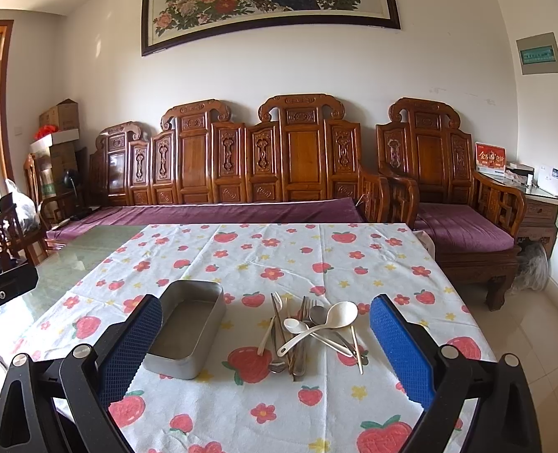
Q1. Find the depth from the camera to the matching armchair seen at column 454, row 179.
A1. 1.35m

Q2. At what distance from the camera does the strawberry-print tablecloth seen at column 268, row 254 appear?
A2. 0.72m

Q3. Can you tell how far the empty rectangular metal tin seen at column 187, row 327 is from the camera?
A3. 0.46m

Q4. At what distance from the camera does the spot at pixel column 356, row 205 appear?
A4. 1.40m

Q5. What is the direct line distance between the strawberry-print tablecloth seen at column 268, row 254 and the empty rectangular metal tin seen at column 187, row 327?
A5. 0.33m

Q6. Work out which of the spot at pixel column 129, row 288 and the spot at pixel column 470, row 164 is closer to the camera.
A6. The spot at pixel column 129, row 288

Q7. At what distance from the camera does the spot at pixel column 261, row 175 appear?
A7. 1.54m

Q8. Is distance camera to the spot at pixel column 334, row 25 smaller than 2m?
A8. Yep

